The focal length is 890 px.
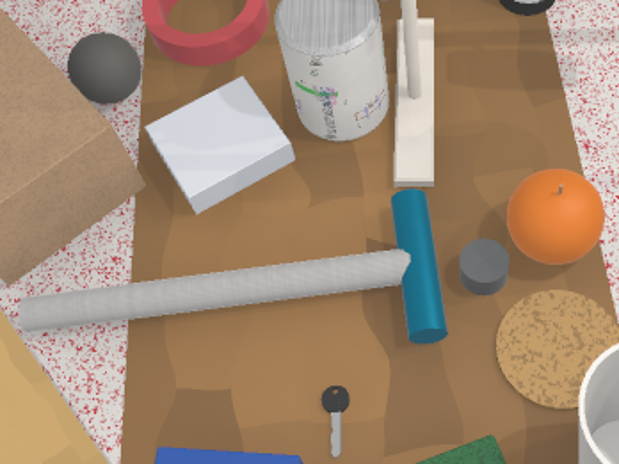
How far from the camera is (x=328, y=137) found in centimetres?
69.7

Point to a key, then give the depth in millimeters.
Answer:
(335, 409), 594 millimeters

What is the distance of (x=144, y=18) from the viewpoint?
76.1 centimetres

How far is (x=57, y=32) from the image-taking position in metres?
0.80

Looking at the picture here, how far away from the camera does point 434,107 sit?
2.314ft

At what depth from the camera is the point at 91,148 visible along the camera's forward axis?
640mm

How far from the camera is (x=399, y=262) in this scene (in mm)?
615

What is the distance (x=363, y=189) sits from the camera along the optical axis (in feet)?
2.22
